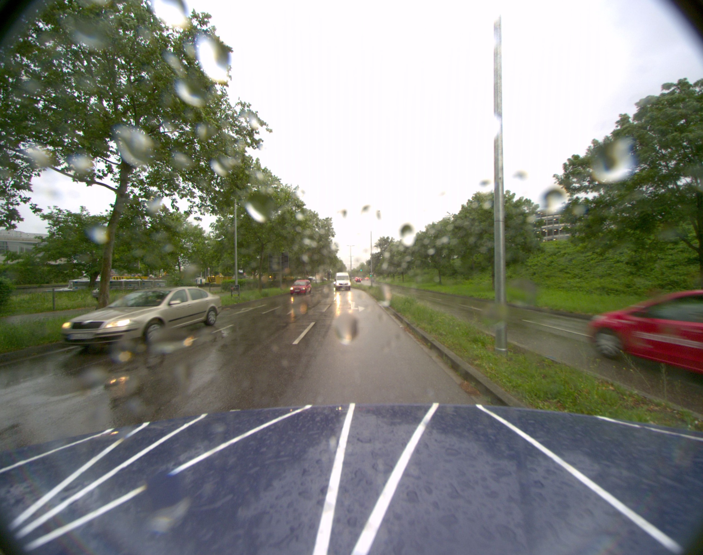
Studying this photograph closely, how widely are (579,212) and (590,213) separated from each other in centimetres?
69

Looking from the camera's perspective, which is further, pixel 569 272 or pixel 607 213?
pixel 569 272

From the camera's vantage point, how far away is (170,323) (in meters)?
6.87

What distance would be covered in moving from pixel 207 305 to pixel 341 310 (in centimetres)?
621

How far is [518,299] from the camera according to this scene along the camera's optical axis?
16.0 m

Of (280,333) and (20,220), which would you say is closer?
(280,333)

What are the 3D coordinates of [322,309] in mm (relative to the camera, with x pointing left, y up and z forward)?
(1654, -1627, 13549)

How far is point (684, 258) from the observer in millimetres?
15049

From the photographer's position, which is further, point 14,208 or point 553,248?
point 553,248

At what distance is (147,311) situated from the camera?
6.59 m

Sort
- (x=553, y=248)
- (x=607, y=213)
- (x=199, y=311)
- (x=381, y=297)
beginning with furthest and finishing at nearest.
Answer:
(x=553, y=248) → (x=381, y=297) → (x=607, y=213) → (x=199, y=311)

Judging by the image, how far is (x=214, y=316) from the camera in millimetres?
9056

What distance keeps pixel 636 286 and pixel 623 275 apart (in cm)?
320

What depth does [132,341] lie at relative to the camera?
5759 mm

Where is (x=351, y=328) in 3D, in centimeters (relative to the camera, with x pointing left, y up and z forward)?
(4, -160, 813)

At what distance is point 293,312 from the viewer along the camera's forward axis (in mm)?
12882

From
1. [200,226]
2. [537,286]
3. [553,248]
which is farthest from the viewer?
[200,226]

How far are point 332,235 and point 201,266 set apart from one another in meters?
25.5

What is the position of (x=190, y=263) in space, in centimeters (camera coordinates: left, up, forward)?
(3153, 324, 4799)

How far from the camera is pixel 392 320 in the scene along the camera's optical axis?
9.46m

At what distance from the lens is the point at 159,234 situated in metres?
13.3

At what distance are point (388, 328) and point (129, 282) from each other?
34.1m

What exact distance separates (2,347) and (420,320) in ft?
34.0
